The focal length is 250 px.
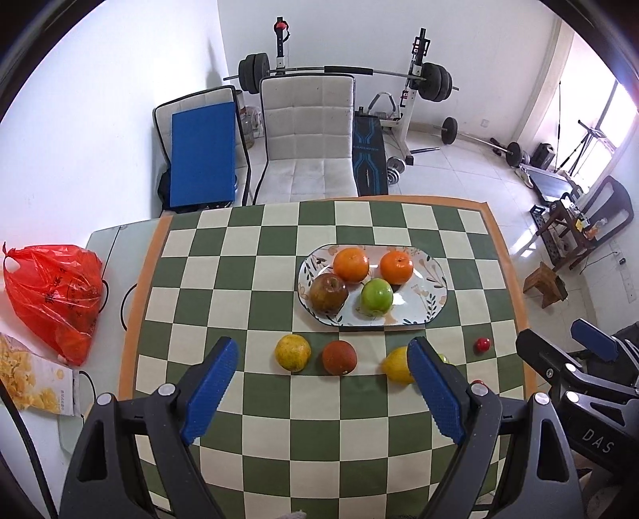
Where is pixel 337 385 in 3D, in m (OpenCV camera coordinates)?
(0.027, 0.187, 0.371)

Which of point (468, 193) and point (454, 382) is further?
point (468, 193)

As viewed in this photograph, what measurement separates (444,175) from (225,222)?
6.032 ft

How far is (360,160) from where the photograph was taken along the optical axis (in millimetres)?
1499

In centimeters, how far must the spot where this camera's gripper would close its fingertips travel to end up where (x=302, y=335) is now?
29.1

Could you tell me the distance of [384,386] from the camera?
0.368 meters

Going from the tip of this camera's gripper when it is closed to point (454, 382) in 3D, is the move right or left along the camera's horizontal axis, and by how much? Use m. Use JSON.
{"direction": "right", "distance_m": 0.052}

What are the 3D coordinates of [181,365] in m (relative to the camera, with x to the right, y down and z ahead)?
(-0.257, 0.174, 0.375)

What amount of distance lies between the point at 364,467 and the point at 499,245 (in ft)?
1.908

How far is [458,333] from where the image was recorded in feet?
1.333

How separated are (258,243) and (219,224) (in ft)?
0.382

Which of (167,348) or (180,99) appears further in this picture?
(180,99)

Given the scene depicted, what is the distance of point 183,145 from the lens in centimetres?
81.6

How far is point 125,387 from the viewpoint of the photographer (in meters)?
0.338

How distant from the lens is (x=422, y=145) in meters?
1.917

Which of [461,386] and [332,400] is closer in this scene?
[461,386]

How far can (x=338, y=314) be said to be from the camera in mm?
416

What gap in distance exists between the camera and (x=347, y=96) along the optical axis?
83.0 cm

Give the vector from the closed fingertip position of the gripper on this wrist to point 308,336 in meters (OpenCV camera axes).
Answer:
(-0.021, 0.078, 0.279)

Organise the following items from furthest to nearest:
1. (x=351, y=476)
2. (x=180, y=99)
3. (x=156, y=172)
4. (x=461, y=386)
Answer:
(x=156, y=172) → (x=180, y=99) → (x=351, y=476) → (x=461, y=386)

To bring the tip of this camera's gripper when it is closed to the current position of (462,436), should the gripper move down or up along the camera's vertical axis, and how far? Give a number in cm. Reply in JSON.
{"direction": "down", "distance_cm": 2.0}

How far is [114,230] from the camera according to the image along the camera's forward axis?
0.526 metres

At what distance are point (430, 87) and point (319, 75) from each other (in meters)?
1.089

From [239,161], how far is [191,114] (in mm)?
342

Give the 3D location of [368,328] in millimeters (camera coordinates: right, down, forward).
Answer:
(83, 101, 416)

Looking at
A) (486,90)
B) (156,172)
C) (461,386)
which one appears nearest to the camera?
(461,386)

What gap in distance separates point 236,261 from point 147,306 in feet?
0.750
